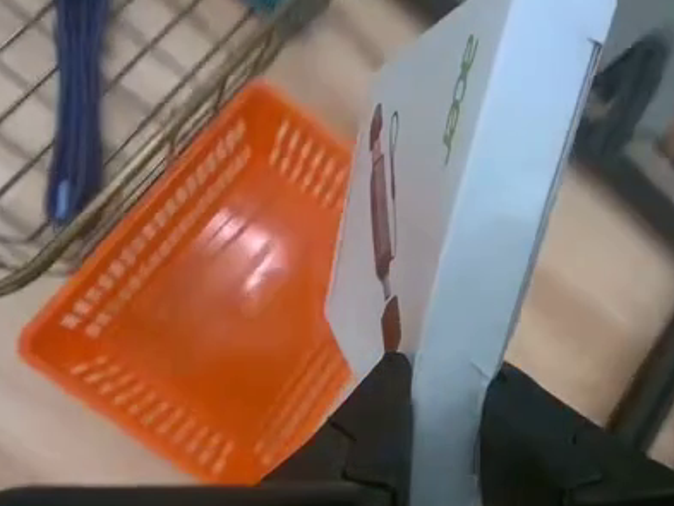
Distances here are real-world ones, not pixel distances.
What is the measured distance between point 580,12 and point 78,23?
0.292m

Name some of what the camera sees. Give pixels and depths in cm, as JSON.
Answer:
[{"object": "orange bin", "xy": [215, 343], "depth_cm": 28.6}]

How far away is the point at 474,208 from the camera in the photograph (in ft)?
0.275

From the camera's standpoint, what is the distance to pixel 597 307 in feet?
1.076

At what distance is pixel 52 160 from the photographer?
0.924ft

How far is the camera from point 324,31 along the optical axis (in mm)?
340

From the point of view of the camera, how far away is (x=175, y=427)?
10.00 inches

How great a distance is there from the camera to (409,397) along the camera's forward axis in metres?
0.083

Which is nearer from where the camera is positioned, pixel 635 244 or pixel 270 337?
pixel 270 337

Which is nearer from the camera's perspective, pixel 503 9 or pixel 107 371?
pixel 503 9

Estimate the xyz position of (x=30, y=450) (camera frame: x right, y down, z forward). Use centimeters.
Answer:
(-14.2, 9.2, 26.5)

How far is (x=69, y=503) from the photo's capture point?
1.41 inches

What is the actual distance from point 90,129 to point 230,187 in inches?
2.87

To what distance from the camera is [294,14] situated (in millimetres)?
331

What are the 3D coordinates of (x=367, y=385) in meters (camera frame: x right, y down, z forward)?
(0.005, 0.021, 0.087)

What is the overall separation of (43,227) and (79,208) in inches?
1.07

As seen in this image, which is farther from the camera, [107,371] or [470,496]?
[107,371]

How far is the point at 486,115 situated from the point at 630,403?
293 mm
